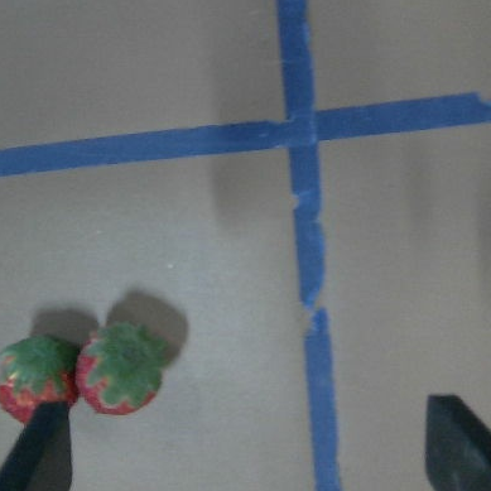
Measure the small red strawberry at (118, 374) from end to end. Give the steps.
Real span ≈ 3.1 cm
Edge pixels: (114, 413), (125, 323)
Span in pixels = √((125 - 114)² + (413 - 323)²) = 91 px
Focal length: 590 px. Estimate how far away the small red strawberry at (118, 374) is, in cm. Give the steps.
Depth = focal length × real span / span in pixels = 590 × 3.1 / 91 = 20.1 cm
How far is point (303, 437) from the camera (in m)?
0.218
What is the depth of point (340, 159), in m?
0.192
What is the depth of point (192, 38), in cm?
19.1
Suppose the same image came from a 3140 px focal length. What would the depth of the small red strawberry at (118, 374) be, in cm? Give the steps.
Depth = focal length × real span / span in pixels = 3140 × 3.1 / 91 = 107.0 cm
